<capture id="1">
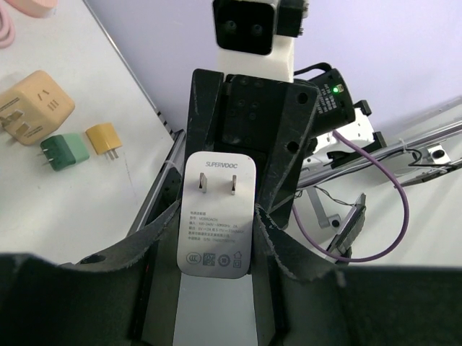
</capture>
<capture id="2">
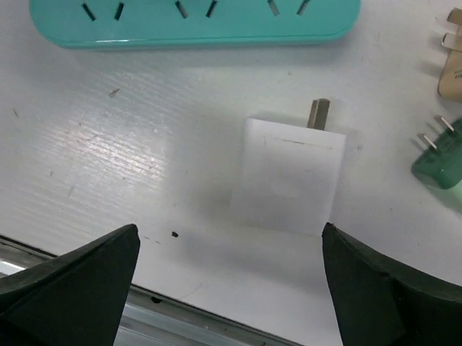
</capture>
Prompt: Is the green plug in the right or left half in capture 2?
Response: right

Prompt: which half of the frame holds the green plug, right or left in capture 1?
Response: left

